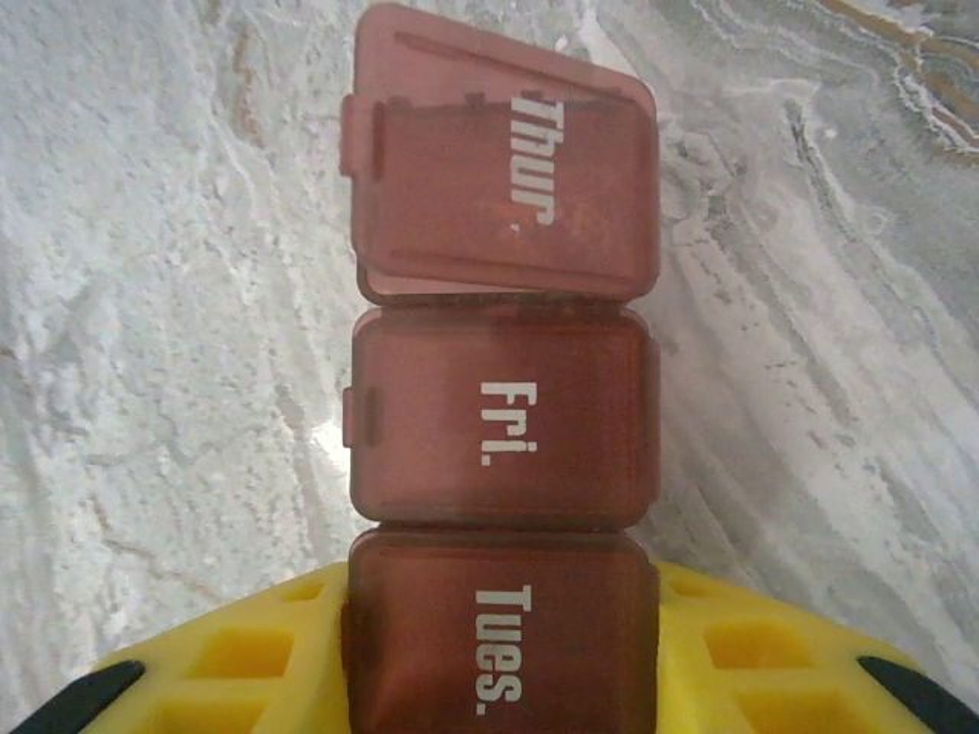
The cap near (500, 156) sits 6 centimeters from the gripper's fingertips.
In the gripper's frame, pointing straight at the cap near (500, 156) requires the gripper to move up.
